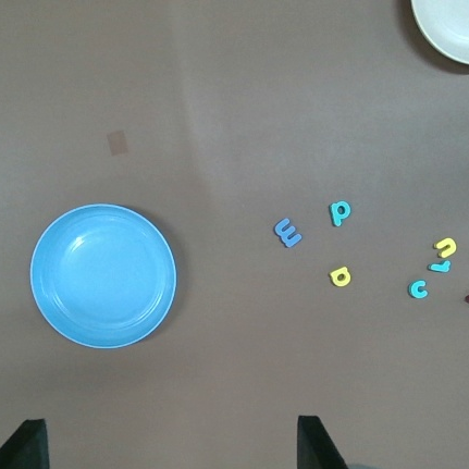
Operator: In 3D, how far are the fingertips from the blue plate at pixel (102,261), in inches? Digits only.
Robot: 17.6
